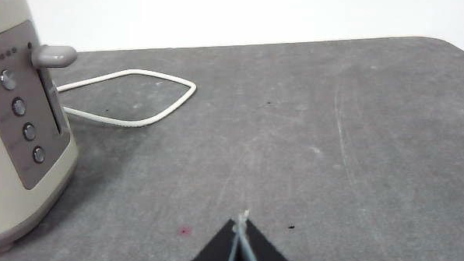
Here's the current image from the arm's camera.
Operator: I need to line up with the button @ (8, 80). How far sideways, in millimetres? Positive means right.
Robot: -165
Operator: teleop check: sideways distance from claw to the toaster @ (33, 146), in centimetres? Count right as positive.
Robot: -16.3
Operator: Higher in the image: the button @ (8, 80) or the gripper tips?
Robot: the button @ (8, 80)
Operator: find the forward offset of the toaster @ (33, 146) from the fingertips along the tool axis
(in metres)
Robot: 0.143
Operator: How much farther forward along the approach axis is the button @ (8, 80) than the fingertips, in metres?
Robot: 0.133
